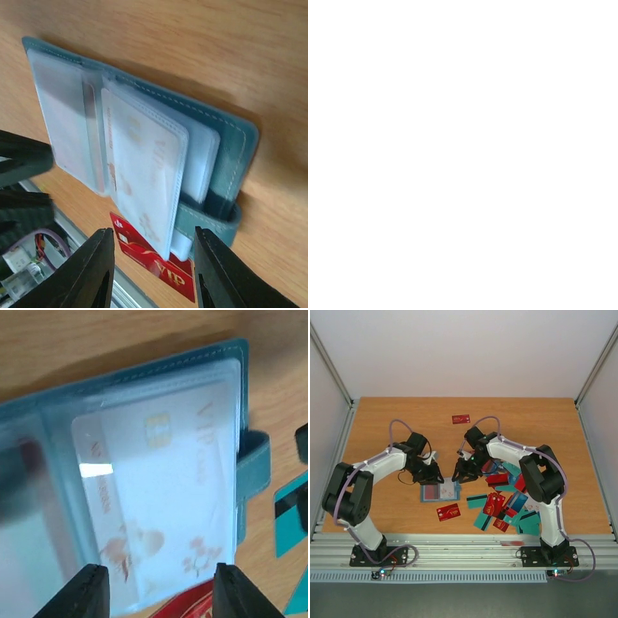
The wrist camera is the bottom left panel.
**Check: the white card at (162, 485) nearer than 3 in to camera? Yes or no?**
No

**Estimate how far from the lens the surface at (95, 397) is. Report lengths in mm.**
Estimated at 106 mm.

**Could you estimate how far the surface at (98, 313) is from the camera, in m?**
The surface at (98, 313) sits about 0.108 m away.

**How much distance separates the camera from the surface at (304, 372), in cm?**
17.0 cm.

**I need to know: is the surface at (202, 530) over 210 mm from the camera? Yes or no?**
No

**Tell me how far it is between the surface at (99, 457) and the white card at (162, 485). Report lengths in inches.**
Close to 1.1 in.

